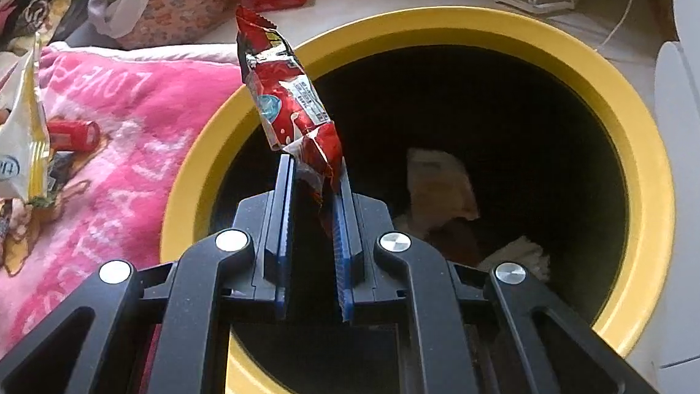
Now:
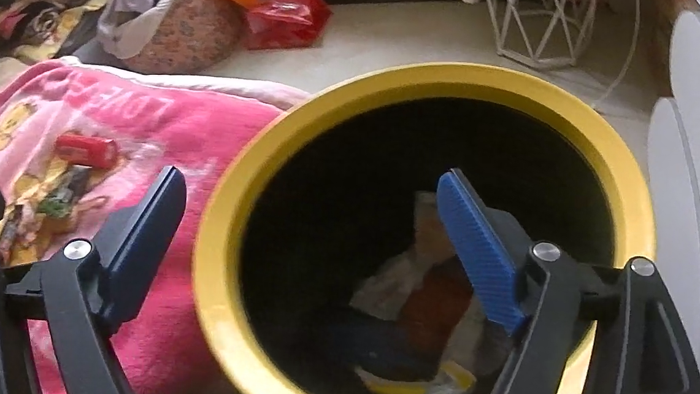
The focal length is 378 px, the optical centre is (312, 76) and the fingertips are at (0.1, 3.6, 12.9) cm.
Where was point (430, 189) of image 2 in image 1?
[424, 146]
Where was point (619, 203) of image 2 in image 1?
[628, 152]
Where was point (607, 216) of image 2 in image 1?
[616, 167]
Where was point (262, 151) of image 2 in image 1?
[232, 116]
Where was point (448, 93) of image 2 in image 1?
[433, 40]
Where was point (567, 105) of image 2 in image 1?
[566, 47]
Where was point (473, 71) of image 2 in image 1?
[460, 14]
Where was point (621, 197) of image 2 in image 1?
[631, 146]
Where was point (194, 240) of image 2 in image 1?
[163, 218]
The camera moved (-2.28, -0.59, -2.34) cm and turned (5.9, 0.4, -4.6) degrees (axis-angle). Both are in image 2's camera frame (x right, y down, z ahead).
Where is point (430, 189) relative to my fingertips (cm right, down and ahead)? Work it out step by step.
In image 1: (424, 146)
Lens distortion: too large to triangulate
Depth ≈ 33.2 cm
Right of the camera ≈ 11.1 cm
Down from the camera ≈ 10.7 cm
From the fingertips = (right, down, depth) - fingertips = (11.1, 10.7, 33.2) - (0.1, 3.6, 12.9) = (11.0, 7.1, 20.3) cm
Is that point where the fingertips would close? no
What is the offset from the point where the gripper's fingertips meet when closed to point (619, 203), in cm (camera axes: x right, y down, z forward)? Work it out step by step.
In image 1: (628, 152)
Lens distortion: too large to triangulate
Depth ≈ 15.2 cm
Right of the camera ≈ 17.4 cm
Down from the camera ≈ 7.3 cm
From the fingertips = (right, down, depth) - fingertips = (17.4, 7.3, 15.2) - (0.1, 3.6, 12.9) = (17.3, 3.7, 2.3) cm
Is that point where the fingertips would close? no
